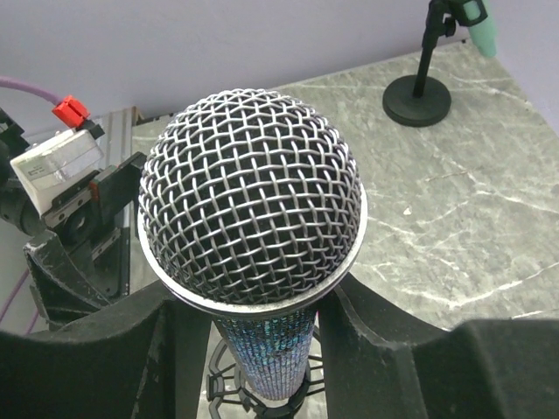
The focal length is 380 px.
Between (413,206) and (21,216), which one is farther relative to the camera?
(413,206)

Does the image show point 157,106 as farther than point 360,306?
Yes

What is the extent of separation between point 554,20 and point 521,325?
725 mm

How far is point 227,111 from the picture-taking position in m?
0.082

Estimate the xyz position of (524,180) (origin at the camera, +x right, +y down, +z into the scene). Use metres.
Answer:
(0.369, -0.044, 0.568)

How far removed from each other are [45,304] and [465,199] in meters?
0.544

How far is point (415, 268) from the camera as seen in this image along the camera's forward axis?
525 mm

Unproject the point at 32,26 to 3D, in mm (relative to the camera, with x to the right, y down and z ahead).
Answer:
(-395, -292, 600)

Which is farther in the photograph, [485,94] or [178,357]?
[485,94]

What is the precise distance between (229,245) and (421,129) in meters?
0.636

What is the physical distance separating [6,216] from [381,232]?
0.454 m

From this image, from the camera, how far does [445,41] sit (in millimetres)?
759

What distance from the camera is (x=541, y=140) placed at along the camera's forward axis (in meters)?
0.599

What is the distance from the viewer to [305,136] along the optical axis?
0.081m

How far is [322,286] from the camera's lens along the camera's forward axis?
0.084 metres

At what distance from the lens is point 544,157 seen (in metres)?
0.582

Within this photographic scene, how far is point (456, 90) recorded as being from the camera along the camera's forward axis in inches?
26.56
